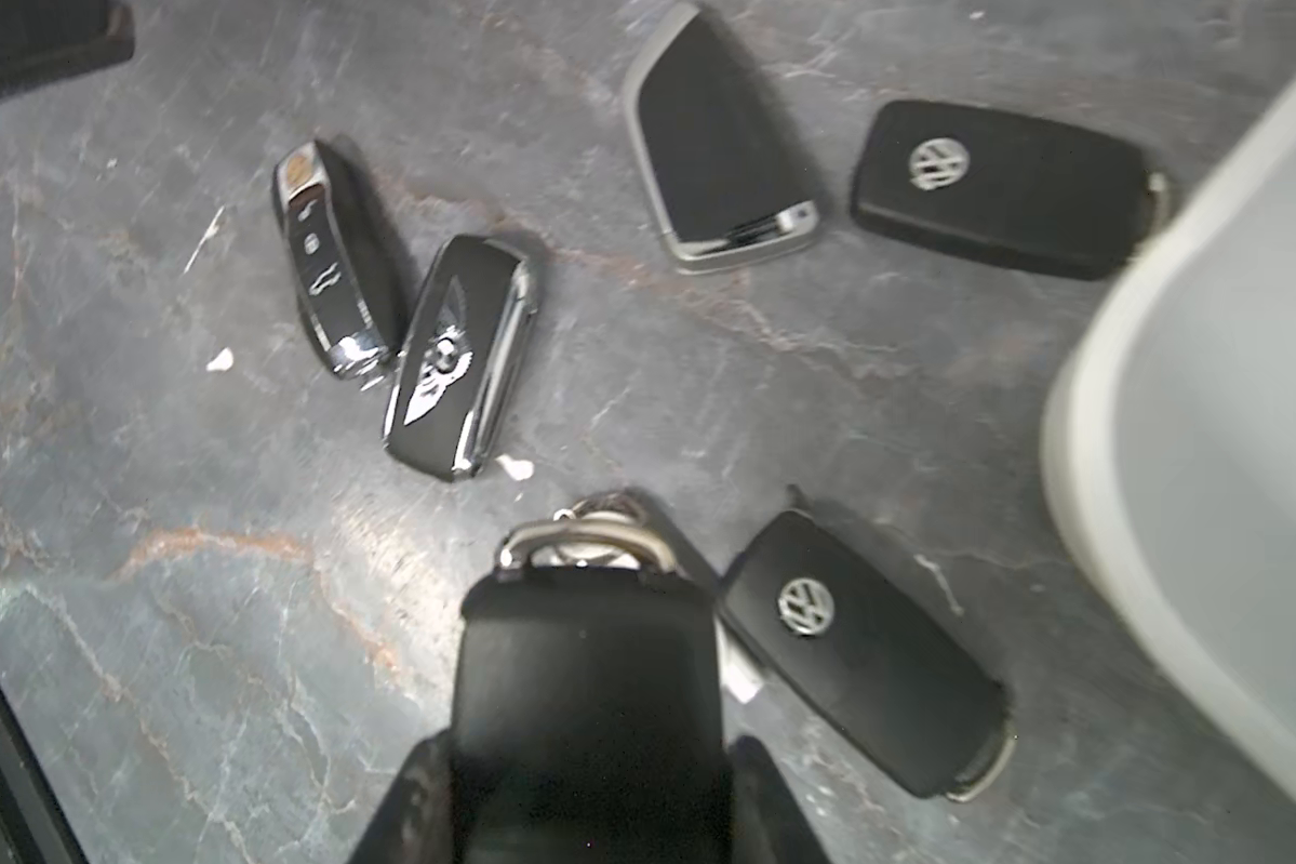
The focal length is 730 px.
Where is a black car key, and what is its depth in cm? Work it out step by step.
Location: (992, 186)
Edge pixels: (996, 263), (1025, 116)
Span in pixels = √((1025 − 996)² + (263 − 116)²) = 150 px
True span ≈ 3.5 cm
Depth = focal length × true span / span in pixels = 730 × 3.5 / 150 = 17.0 cm
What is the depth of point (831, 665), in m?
0.169
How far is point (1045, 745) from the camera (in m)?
0.169
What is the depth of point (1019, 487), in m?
0.179
